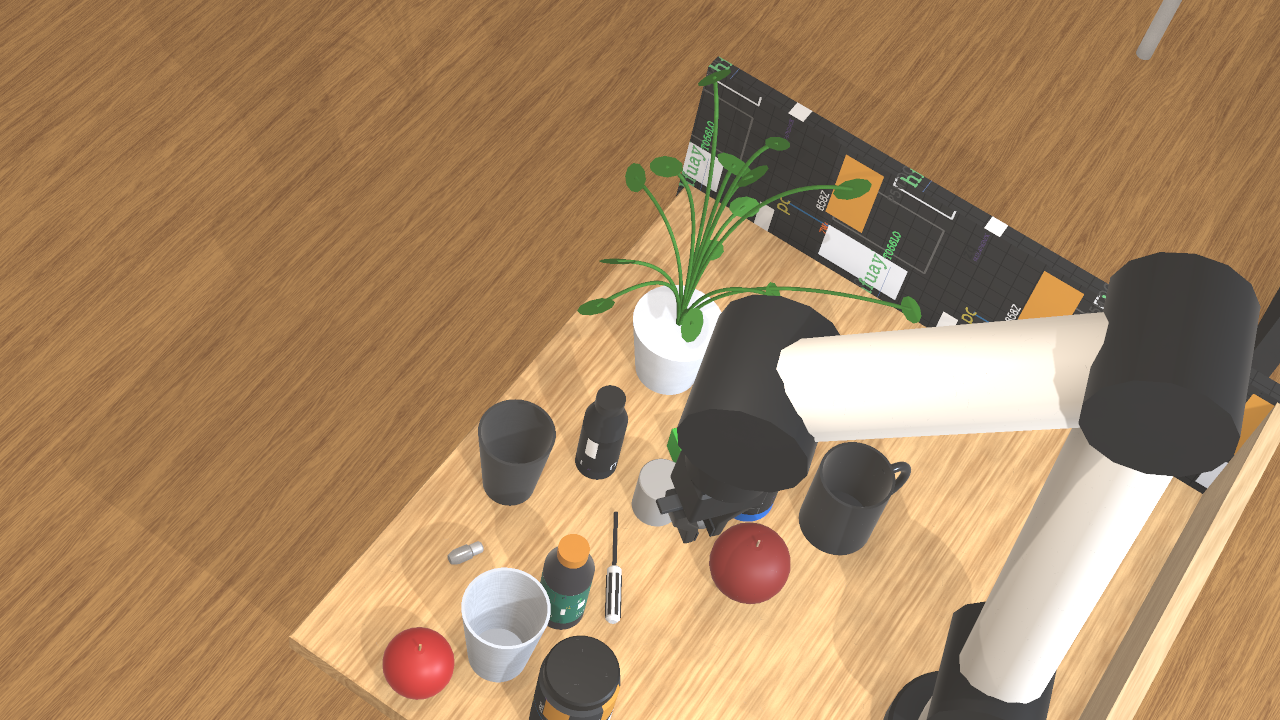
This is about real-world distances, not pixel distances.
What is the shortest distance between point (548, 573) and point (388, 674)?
6.95 inches

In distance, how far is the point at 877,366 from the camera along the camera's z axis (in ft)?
4.302

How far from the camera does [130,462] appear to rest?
2513mm

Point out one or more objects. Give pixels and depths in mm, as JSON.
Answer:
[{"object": "bottle", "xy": [568, 580], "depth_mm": 1719}, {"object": "plug", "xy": [465, 553], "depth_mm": 1814}]

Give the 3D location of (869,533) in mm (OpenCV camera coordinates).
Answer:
(237, 179, 1873)

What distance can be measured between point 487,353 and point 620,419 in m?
0.901

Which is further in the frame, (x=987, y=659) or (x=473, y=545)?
(x=473, y=545)

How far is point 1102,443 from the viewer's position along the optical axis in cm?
123.5

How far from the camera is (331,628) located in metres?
1.765

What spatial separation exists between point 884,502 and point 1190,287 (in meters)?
0.647

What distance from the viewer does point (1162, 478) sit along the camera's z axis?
1290 mm

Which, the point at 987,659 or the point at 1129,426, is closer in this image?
the point at 1129,426

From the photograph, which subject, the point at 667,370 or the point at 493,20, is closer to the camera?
the point at 667,370

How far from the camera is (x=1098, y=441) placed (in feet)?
4.050

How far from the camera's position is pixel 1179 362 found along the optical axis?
117.3 cm

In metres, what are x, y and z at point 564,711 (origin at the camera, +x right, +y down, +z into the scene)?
(-0.068, 0.316, 1.632)

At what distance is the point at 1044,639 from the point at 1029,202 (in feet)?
5.325

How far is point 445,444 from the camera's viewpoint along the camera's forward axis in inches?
102.31
